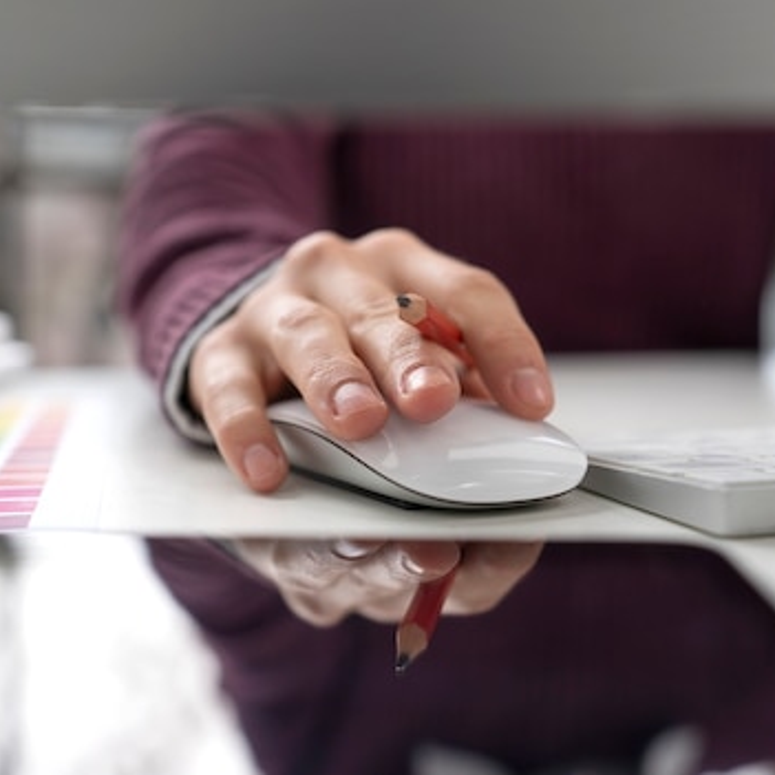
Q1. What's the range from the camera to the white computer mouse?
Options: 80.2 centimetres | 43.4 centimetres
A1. 43.4 centimetres

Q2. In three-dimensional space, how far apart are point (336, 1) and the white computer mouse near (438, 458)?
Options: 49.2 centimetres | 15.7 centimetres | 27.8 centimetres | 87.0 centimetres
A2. 15.7 centimetres

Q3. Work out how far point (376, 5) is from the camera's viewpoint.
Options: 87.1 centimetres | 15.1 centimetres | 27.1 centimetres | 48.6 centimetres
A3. 48.6 centimetres

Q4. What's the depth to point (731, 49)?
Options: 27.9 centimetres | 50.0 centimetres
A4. 50.0 centimetres

